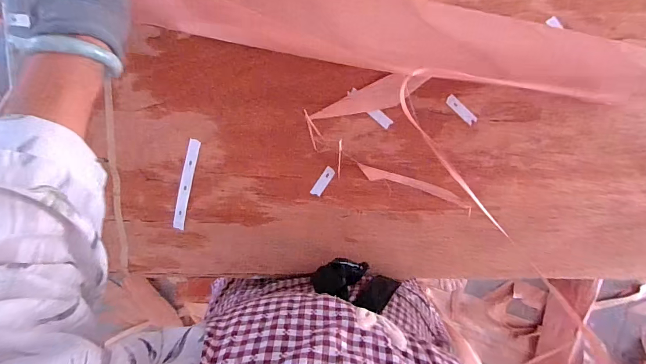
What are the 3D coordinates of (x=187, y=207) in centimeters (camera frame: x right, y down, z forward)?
(-17.6, 3.4, 44.3)

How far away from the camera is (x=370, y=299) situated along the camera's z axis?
15.45 inches

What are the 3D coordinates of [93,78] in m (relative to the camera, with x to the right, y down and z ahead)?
(-0.204, -0.092, 0.303)

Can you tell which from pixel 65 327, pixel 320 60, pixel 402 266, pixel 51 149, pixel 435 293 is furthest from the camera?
pixel 435 293

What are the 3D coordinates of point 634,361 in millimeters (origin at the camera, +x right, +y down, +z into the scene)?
(1362, 785, 1495)

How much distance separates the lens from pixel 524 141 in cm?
45.5

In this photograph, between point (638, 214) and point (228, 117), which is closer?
point (228, 117)

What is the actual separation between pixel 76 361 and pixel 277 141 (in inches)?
12.04

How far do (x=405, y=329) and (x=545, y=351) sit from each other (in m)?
1.461

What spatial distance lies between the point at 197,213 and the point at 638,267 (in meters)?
0.628

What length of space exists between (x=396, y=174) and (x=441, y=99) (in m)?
0.115

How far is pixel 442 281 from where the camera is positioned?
136.8cm

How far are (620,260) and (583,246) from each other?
61mm

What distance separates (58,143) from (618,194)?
0.657 metres

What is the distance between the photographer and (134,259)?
459 mm

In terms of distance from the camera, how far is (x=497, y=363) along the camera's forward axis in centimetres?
143.5

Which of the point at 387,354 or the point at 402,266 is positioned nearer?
the point at 387,354

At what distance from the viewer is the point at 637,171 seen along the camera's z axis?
475 millimetres

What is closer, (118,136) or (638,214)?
(118,136)

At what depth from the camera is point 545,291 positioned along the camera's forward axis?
1.403 metres

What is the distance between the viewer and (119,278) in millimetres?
1160

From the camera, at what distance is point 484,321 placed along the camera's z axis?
55.44 inches

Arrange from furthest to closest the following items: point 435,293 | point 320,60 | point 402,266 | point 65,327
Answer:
point 435,293 → point 402,266 → point 320,60 → point 65,327
